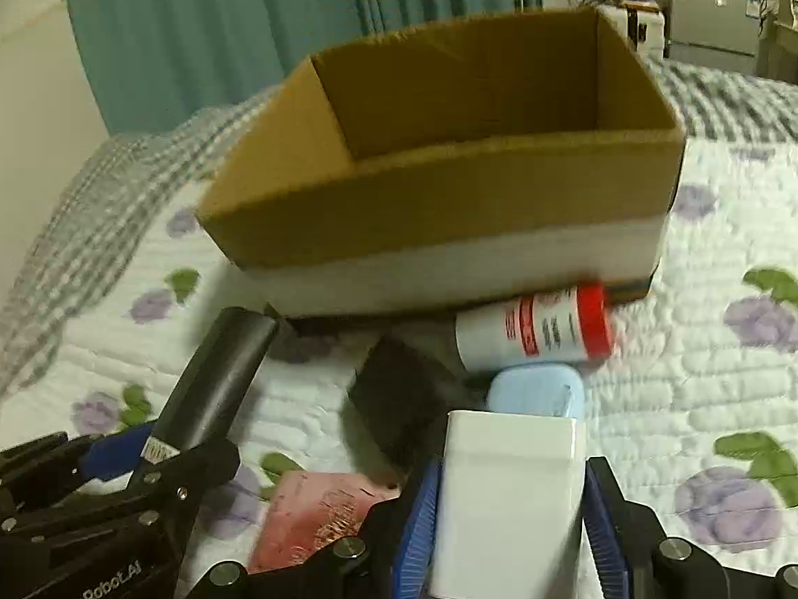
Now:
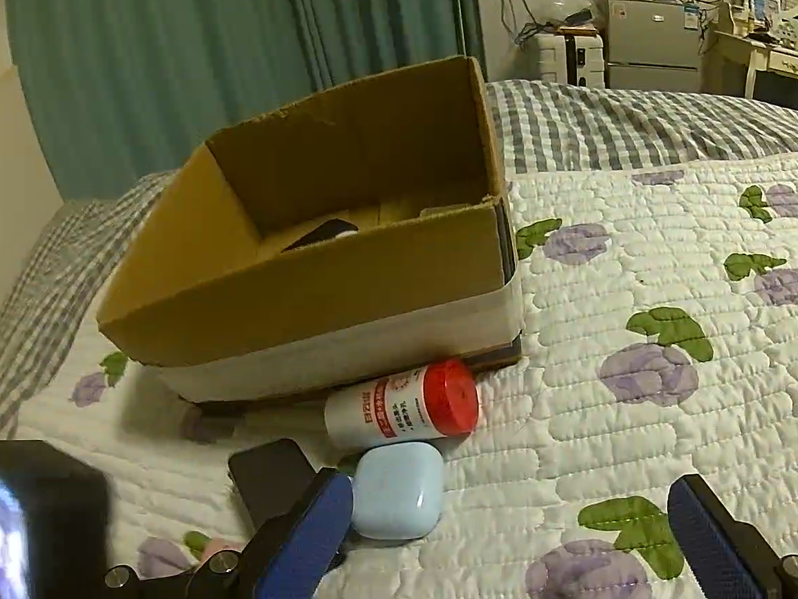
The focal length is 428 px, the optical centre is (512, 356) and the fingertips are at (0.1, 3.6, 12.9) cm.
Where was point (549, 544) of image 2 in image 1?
[691, 470]
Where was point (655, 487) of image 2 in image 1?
[776, 425]
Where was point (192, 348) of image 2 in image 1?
[303, 249]
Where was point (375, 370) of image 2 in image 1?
[512, 290]
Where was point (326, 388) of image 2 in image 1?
[449, 307]
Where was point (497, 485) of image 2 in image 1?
[634, 414]
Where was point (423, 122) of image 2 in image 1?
[548, 65]
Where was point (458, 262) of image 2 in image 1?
[621, 183]
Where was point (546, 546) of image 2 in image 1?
[689, 471]
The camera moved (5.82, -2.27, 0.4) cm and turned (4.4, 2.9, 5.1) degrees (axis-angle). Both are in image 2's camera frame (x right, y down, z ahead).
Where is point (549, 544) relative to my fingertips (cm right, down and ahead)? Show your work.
Same point in image 1: (691, 470)
Lens distortion: too large to triangulate
Depth by eye ~ 16.5 cm
Right of the camera ~ 1.5 cm
Down from the camera ~ 7.8 cm
From the fingertips = (right, down, depth) - fingertips = (1.5, 7.8, 16.5) - (0.1, 3.6, 12.9) = (1.4, 4.2, 3.6) cm
Between the fingers? no
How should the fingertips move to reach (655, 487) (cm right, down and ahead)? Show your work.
Same point in image 1: (776, 425)
Lens distortion: too large to triangulate
Depth by eye ~ 17.4 cm
Right of the camera ~ 6.3 cm
Down from the camera ~ 5.8 cm
From the fingertips = (right, down, depth) - fingertips = (6.3, 5.8, 17.4) - (0.1, 3.6, 12.9) = (6.2, 2.2, 4.5) cm
Between the fingers? no
